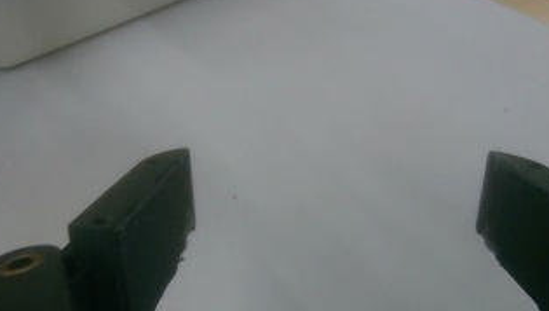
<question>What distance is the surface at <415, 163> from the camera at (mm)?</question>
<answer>229</answer>
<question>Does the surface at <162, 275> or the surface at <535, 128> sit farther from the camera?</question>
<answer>surface at <535, 128></answer>
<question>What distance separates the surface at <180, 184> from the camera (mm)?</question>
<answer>91</answer>
